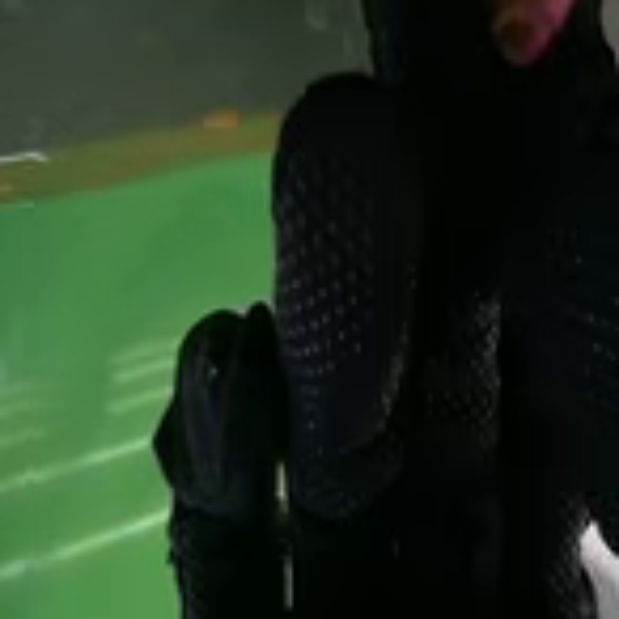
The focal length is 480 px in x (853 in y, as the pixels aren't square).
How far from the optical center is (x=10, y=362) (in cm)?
107.2

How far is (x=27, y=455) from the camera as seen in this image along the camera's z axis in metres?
1.09

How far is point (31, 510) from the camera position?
110.6 centimetres

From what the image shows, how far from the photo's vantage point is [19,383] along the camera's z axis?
1.08m

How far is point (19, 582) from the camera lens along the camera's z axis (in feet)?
3.65

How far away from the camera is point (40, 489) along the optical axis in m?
1.10
